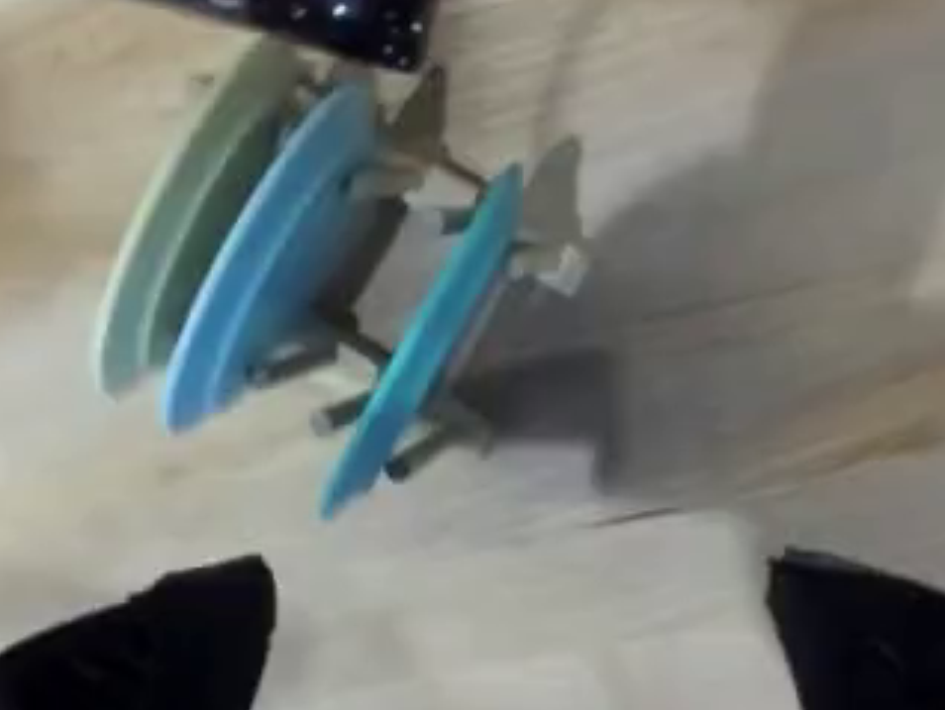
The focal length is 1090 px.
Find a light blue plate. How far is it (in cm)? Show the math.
Position in the image: (304, 221)
Edge pixels: (171, 429), (376, 105)
Size in pixels = sqrt((376 - 171)^2 + (429 - 105)^2) = 383 px
True size ≈ 10.5 cm
Depth = focal length * true size / size in pixels = 1090 * 10.5 / 383 = 29.9 cm
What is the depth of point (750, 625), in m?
0.382
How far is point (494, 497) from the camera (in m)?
0.390
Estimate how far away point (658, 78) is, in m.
0.343
